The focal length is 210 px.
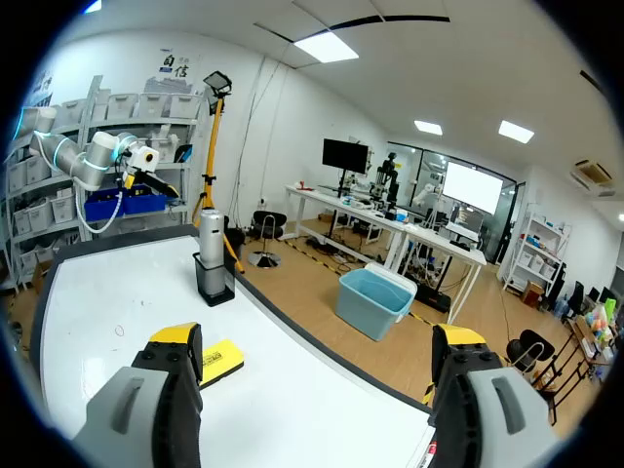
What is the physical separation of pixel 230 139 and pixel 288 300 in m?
2.06

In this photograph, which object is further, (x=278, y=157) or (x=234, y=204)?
(x=278, y=157)

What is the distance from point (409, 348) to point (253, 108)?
10.474ft

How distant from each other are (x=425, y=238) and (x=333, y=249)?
1.53 metres

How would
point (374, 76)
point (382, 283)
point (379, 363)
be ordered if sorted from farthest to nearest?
point (374, 76) → point (382, 283) → point (379, 363)

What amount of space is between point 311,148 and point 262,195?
121.4 centimetres

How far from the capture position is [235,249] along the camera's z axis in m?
2.10

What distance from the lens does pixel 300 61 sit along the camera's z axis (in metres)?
2.21

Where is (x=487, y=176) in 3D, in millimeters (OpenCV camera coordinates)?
(1610, -584, 1375)

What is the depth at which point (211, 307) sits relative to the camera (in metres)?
0.38

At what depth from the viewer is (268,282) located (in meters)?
1.87

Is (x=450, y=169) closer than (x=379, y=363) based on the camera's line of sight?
No

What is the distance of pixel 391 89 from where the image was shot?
8.652ft

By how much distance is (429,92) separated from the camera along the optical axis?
225.9 centimetres

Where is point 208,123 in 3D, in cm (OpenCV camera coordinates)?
(-128.8, -136.4, 190.0)

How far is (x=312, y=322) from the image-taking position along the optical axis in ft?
4.91

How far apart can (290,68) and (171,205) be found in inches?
102.80

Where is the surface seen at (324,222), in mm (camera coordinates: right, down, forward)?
(138, -321, 4111)

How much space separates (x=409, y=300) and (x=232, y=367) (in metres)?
1.42

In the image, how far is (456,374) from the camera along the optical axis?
1.85 inches

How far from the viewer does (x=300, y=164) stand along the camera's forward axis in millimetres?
3288

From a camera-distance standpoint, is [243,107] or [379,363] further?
[243,107]

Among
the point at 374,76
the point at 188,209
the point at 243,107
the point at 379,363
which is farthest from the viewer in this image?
the point at 374,76
